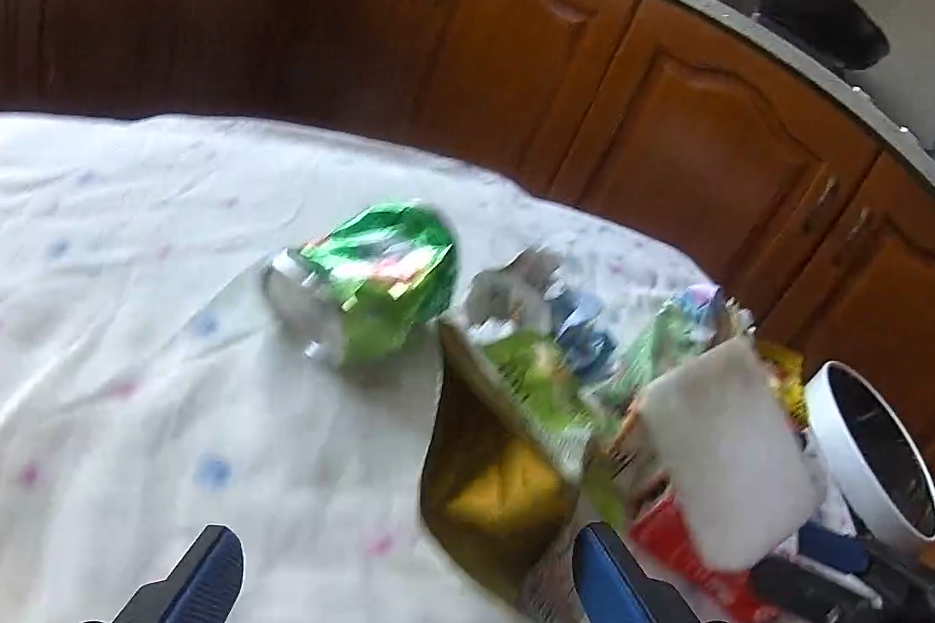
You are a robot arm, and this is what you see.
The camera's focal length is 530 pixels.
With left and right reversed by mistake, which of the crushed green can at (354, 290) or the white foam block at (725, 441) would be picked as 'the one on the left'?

the white foam block

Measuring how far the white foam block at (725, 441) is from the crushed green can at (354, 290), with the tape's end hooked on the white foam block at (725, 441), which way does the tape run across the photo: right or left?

left

